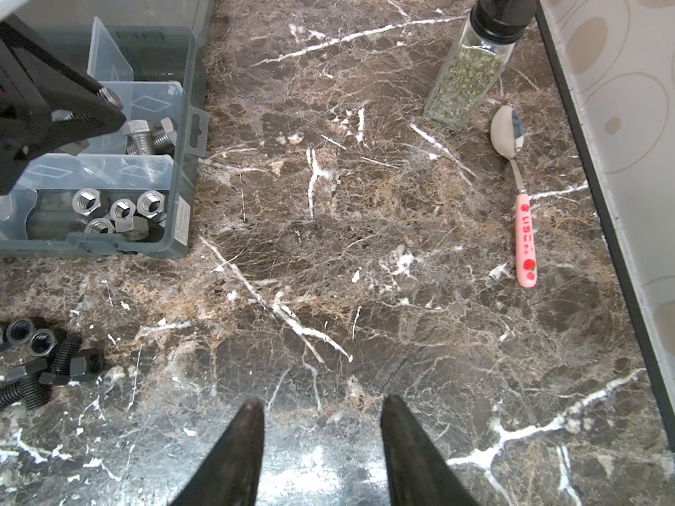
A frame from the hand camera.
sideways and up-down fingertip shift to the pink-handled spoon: Right: 0.19 m / up: 0.06 m.
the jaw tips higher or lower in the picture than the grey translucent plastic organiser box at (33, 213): Lower.
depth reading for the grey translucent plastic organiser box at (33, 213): 0.26 m.
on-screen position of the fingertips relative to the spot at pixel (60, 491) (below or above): Above.
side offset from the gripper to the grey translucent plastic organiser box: Left: 0.26 m.
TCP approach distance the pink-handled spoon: 0.25 m.
